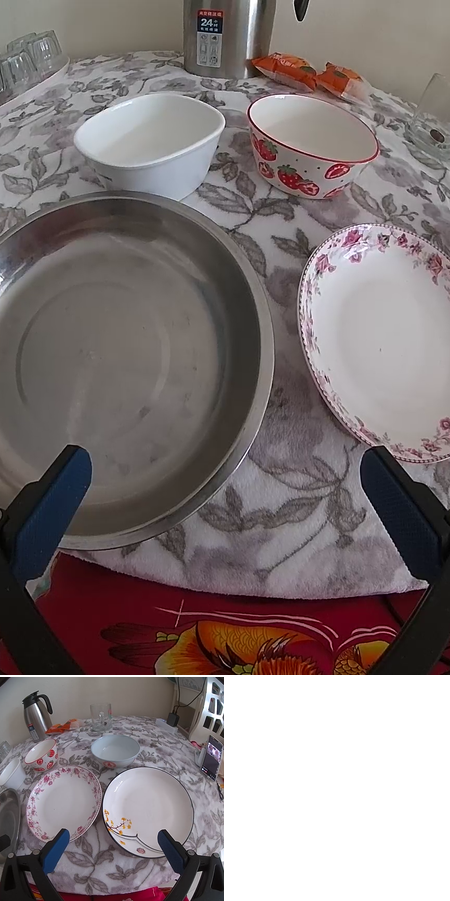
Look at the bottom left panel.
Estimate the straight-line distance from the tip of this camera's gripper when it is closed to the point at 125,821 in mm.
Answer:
67

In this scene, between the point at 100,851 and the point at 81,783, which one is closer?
the point at 100,851

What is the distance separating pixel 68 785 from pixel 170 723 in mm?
501

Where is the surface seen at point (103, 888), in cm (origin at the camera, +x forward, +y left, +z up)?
(12.0, 1.6, -16.8)

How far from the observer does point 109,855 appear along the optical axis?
0.515 ft

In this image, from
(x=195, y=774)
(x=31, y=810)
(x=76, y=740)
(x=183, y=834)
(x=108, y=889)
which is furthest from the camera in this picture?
(x=76, y=740)

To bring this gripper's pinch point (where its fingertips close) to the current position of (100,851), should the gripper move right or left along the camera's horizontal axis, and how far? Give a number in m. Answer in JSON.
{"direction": "left", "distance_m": 0.022}

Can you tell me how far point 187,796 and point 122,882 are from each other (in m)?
0.21

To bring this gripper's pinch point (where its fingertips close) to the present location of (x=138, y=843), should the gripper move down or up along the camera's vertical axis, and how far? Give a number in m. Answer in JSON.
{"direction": "down", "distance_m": 0.044}

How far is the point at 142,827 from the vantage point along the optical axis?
18.0 centimetres

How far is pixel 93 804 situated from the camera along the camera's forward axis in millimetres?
202

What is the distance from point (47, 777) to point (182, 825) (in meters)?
0.32

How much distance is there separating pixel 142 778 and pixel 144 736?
0.726 ft

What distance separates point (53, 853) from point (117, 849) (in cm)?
12.6

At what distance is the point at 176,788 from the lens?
8.11 inches

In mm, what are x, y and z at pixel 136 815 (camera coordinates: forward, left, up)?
(194, -46, -51)

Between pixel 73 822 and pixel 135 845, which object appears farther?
pixel 73 822

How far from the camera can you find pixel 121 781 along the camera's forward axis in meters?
0.22

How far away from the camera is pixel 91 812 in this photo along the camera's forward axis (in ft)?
0.64

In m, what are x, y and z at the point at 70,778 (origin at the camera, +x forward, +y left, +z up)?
(0.245, 0.102, 0.026)

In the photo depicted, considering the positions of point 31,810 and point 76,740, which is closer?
point 31,810

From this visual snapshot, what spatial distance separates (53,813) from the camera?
19.8cm

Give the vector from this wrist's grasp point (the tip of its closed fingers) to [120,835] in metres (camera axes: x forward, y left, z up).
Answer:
(0.039, -0.012, -0.029)

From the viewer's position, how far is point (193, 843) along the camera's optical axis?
0.499 feet

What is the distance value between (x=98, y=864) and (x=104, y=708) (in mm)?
457

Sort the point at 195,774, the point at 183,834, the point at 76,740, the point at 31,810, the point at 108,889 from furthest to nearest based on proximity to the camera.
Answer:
the point at 76,740 > the point at 195,774 > the point at 31,810 > the point at 183,834 > the point at 108,889

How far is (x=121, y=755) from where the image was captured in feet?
0.84
